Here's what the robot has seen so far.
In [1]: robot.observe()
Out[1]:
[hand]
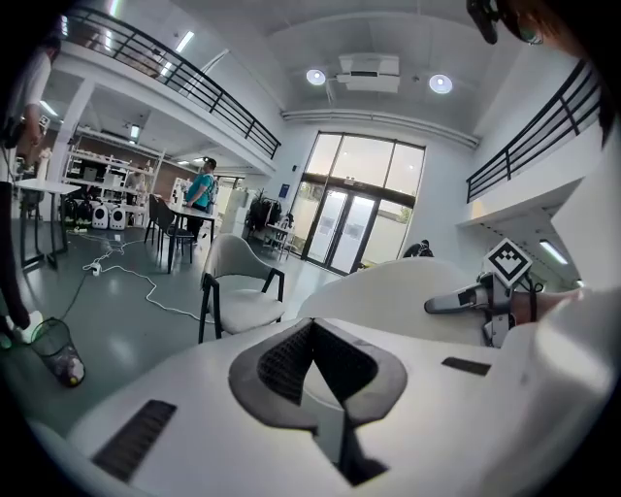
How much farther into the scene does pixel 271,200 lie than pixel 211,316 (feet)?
Pixel 271,200 is more remote from the camera than pixel 211,316 by 11.1 feet.
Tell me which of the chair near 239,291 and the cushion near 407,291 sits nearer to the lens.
Of the chair near 239,291 and the cushion near 407,291, the camera is closer to the cushion.
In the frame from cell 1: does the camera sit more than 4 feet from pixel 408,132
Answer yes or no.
Yes
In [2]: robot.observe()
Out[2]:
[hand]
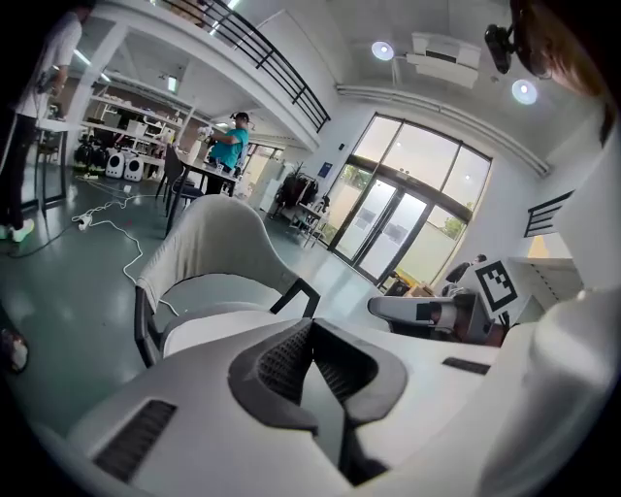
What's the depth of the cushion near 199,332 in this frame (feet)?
Measured from the camera, the cushion near 199,332 is 1.1 feet away.
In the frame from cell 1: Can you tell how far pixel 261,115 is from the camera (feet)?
The distance between the lens and pixel 261,115 is 11.5 feet.
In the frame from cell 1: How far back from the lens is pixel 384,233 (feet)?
The photo places pixel 384,233 at a depth of 12.1 feet.
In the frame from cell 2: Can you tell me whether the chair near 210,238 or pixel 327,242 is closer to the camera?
For the chair near 210,238 versus pixel 327,242, closer to the camera is the chair near 210,238.
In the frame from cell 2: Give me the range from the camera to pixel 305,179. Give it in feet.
From the lens, pixel 305,179 is about 12.5 feet away.
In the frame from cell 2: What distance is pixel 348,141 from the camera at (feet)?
The range from the camera to pixel 348,141 is 11.6 feet.
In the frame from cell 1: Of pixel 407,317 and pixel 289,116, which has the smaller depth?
Of pixel 407,317 and pixel 289,116, the shallower in depth is pixel 407,317.
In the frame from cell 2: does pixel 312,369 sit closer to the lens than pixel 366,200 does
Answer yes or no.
Yes
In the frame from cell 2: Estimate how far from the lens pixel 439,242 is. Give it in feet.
The distance between the lens and pixel 439,242 is 8.8 feet.
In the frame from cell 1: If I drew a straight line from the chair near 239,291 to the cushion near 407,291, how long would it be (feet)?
Measured point to point, the chair near 239,291 and the cushion near 407,291 are 3.1 feet apart.
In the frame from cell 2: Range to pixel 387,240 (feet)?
Measured from the camera, pixel 387,240 is 10.7 feet away.
